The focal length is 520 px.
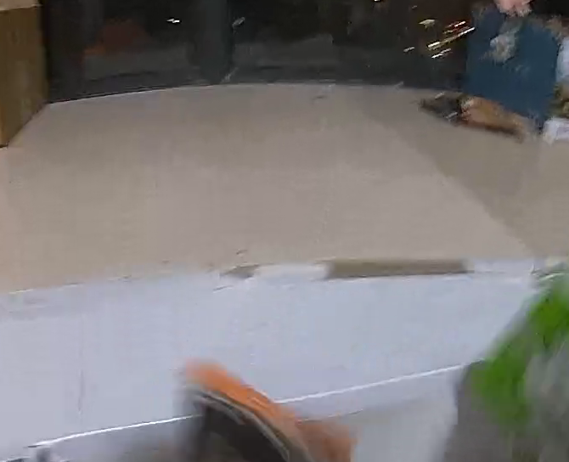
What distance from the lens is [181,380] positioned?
295 mm

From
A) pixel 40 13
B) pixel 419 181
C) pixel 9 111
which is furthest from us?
pixel 40 13

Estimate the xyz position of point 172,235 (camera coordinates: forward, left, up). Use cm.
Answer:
(31.2, 6.7, -0.1)

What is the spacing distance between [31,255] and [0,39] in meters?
0.355

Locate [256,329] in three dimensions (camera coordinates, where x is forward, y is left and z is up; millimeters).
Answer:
(289, 16, -55)

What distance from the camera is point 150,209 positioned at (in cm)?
34.8

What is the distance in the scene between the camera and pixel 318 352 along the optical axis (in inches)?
11.93

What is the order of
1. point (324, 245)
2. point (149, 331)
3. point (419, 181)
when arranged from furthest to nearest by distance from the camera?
point (419, 181) > point (324, 245) > point (149, 331)

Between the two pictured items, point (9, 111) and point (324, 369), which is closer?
point (324, 369)

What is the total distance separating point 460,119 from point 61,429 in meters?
0.530

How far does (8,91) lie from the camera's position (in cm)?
53.5

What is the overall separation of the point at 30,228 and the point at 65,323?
98 mm

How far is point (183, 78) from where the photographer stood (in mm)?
754

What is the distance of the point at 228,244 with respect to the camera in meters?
0.302

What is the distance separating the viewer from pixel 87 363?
0.278m

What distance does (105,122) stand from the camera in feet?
1.878

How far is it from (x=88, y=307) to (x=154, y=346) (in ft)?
0.143

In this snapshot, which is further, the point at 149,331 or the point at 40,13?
the point at 40,13

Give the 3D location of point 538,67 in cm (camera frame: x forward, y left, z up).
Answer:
(59.9, -31.6, 23.0)

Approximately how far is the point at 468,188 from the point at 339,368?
19.1 centimetres

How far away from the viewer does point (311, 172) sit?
412mm

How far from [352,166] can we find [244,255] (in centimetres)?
17.3

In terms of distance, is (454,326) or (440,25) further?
(440,25)
